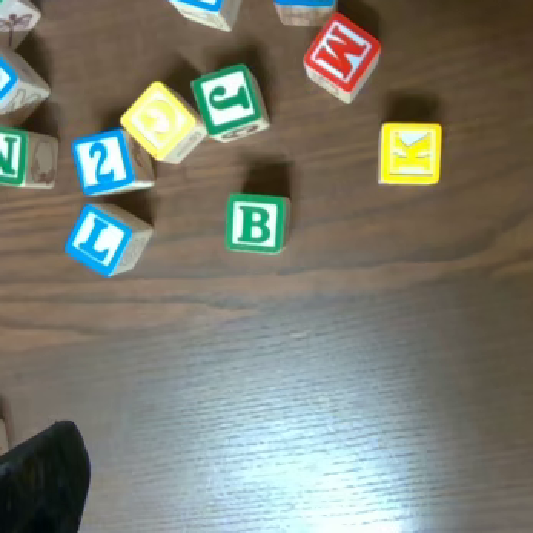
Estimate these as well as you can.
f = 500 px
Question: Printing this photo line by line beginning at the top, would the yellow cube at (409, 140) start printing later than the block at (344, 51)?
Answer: yes

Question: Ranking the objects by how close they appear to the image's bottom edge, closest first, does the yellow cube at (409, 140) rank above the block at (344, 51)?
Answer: yes

